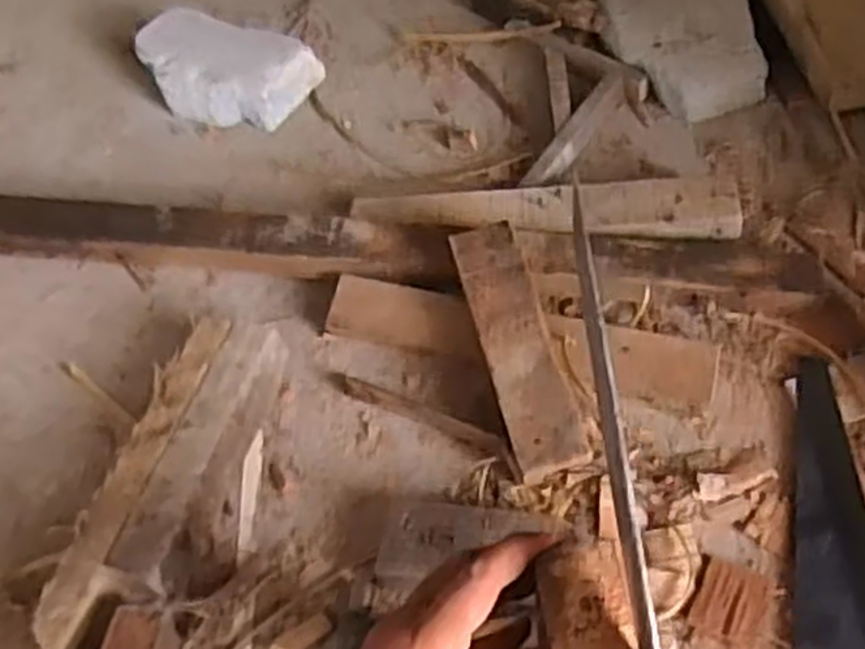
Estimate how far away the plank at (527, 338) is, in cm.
82.8
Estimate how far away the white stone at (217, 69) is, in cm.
111.9
